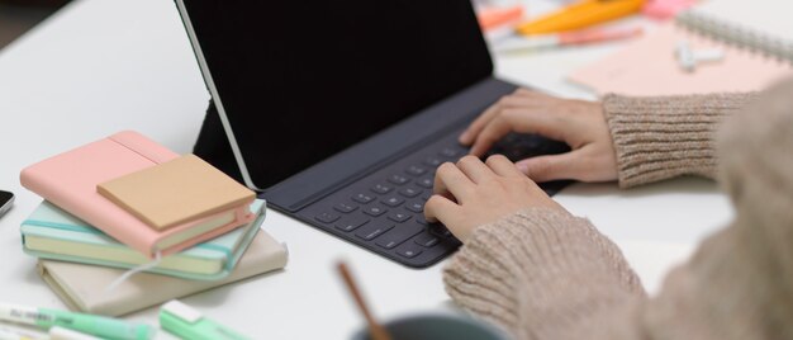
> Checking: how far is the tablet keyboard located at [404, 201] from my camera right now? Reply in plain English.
The tablet keyboard located at [404, 201] appears at a camera distance of 134cm.
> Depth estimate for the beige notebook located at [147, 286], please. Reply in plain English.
Seen from the camera, the beige notebook located at [147, 286] lies at a depth of 120cm.
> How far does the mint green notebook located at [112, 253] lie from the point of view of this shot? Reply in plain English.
The camera depth at the mint green notebook located at [112, 253] is 120cm.
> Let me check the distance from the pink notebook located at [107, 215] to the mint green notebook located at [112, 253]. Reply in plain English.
The distance separating the pink notebook located at [107, 215] and the mint green notebook located at [112, 253] is roughly 3cm.
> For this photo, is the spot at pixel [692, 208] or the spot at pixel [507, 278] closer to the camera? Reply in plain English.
For the spot at pixel [692, 208] versus the spot at pixel [507, 278], closer to the camera is the spot at pixel [507, 278].
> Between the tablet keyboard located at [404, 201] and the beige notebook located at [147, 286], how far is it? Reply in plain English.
The distance from the beige notebook located at [147, 286] to the tablet keyboard located at [404, 201] is 24cm.
